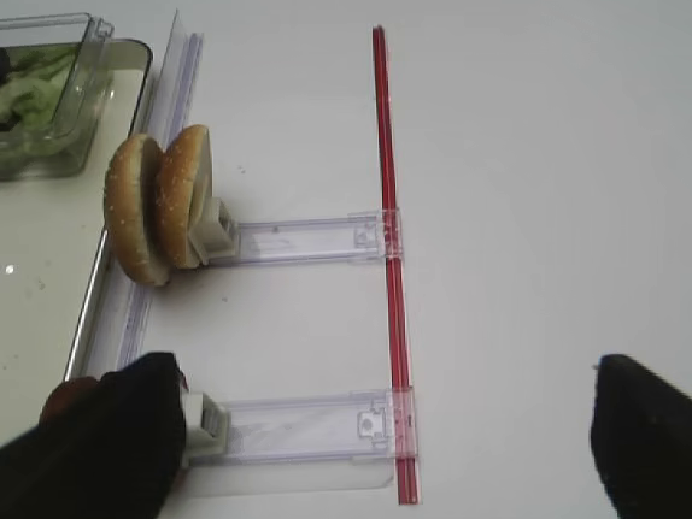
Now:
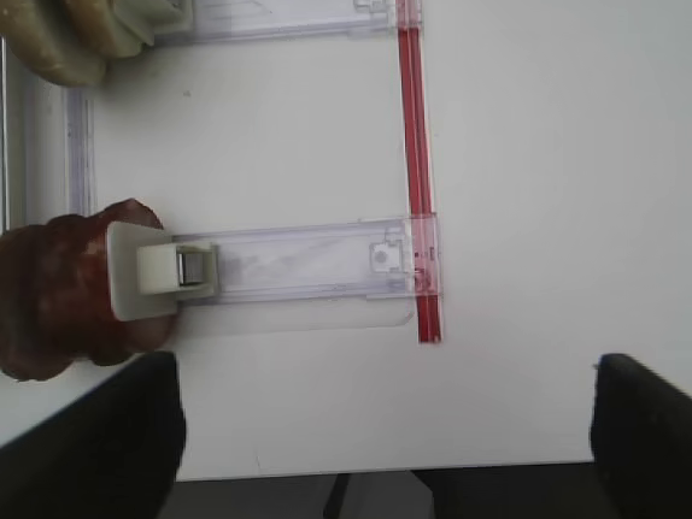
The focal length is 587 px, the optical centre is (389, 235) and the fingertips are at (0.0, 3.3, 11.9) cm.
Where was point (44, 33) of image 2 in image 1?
[143, 236]
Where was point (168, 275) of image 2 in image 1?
[194, 414]
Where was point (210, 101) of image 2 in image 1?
[241, 304]
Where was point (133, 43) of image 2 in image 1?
[194, 260]
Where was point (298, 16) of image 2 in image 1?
[314, 249]
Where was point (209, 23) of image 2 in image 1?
[249, 252]
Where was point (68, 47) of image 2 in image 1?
[152, 252]
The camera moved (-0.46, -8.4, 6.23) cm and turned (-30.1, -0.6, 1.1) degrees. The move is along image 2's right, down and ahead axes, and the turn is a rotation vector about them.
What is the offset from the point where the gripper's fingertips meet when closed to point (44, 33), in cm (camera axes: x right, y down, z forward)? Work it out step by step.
Same point in image 1: (143, 236)
Lens distortion: small
Without the rotation = (143, 236) rotated by (30.1, 0.6, -1.1) degrees = (110, -97)
Disparity in y = -97 − 33 = -130 px
Pixels from centre = -97 − 235 = -332 px
Depth = (focal length × move down − pixels from centre × move ahead) / disparity = (587 × (-8.4) − (-332) × 6.23) / (-130) = (-4930.8 − (-2068.36)) / (-130) = -2862.44 / (-130) = 22.0 cm
Right of the camera = (x − centre x) × depth / focal length = (44 − 389) × 22.0 / 587 = -12.9 cm
Down from the camera = (y − centre y) × depth / focal length = (33 − 235) × 22.0 / 587 = -7.6 cm
Offset = (right, down, depth) − fingertips = (-12.9, -7.6, 22.0) − (0.0, 3.3, 11.9) = (-12.9, -10.9, 10.1) cm
Is that point where the fingertips would close? no
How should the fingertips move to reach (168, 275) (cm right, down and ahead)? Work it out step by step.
Same point in image 1: (194, 414)
Lens distortion: small
Without the rotation = (194, 414) rotated by (30.1, 0.6, -1.1) degrees = (205, 102)
Disparity in y = 102 − 275 = -173 px
Pixels from centre = 102 − 235 = -133 px
Depth = (focal length × move down − pixels from centre × move ahead) / disparity = (587 × (-8.4) − (-133) × 6.23) / (-173) = (-4930.8 − (-828.59)) / (-173) = -4102.21 / (-173) = 23.7 cm
Right of the camera = (x − centre x) × depth / focal length = (168 − 389) × 23.7 / 587 = -8.9 cm
Down from the camera = (y − centre y) × depth / focal length = (275 − 235) × 23.7 / 587 = 1.6 cm
Offset = (right, down, depth) − fingertips = (-8.9, 1.6, 23.7) − (0.0, 3.3, 11.9) = (-8.9, -1.7, 11.8) cm
Is that point where the fingertips would close? no
